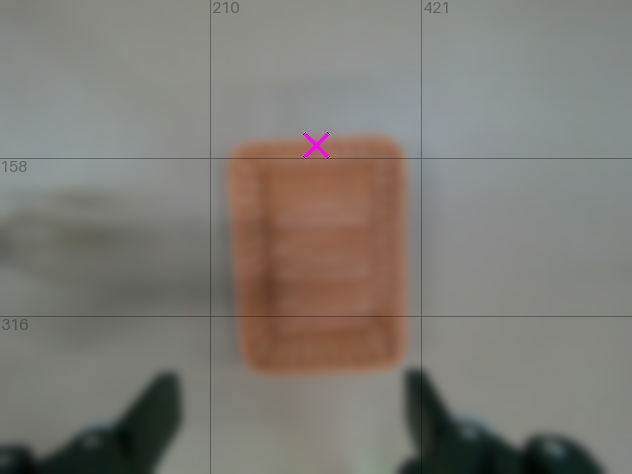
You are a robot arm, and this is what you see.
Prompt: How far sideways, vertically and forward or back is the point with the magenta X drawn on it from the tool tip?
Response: 0.5 inches to the right / 5.7 inches up / 14.9 inches forward

